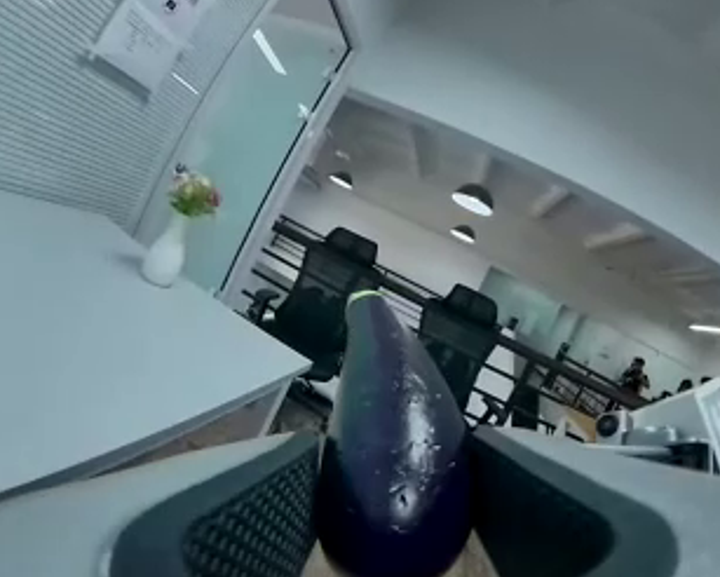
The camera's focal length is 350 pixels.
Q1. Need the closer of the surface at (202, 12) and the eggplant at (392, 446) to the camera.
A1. The eggplant at (392, 446).

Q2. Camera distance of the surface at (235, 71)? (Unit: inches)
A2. 63.1 in.

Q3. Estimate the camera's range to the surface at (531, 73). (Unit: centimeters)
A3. 223.8 cm.

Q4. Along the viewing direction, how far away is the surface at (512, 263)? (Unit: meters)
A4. 4.800 m.

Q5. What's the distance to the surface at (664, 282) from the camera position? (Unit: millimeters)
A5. 4302 mm.

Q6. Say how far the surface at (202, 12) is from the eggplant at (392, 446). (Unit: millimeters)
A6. 1734 mm.

